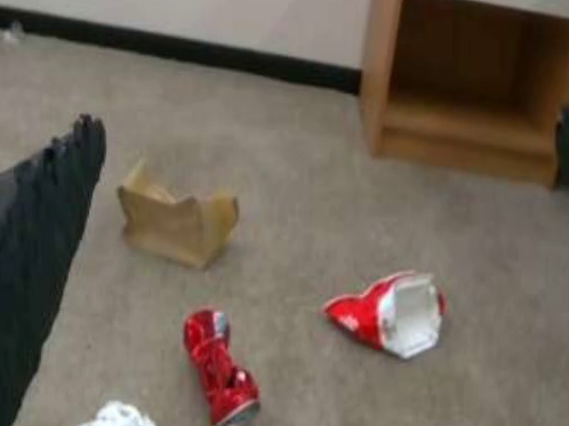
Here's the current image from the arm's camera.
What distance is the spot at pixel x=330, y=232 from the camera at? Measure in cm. 95.9
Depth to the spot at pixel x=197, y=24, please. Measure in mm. 1451
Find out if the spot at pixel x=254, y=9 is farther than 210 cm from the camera no
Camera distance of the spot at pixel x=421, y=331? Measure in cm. 76.5
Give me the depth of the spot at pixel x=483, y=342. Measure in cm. 80.4
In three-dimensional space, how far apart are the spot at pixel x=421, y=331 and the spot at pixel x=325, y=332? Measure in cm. 12.9
